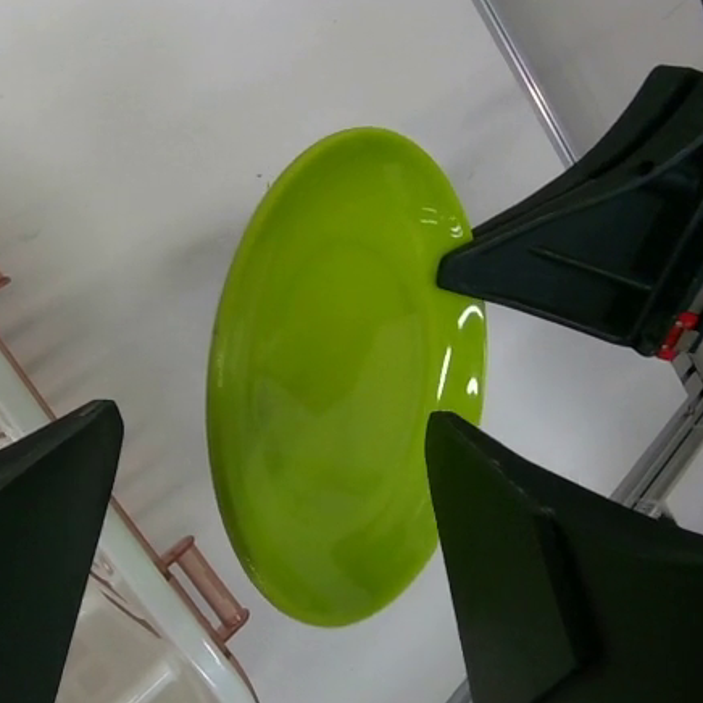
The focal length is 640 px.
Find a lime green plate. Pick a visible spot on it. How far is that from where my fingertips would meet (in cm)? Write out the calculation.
Where the fingertips would meet: at (269, 418), depth ~ 14.9 cm
Lime green plate: at (339, 342), depth ~ 20.4 cm
Forward = object depth - fingertip depth = 20.4 - 14.9 = 5.5 cm
Right of the fingertips ~ 2.0 cm
Down from the fingertips ~ -1.8 cm
Distance = sqrt(forward**2 + right**2 + down**2) = sqrt(5.5**2 + 2.0**2 + (-1.8)**2) = 6.1 cm
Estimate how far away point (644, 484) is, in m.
0.610
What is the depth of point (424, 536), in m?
0.225
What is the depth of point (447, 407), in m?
0.248
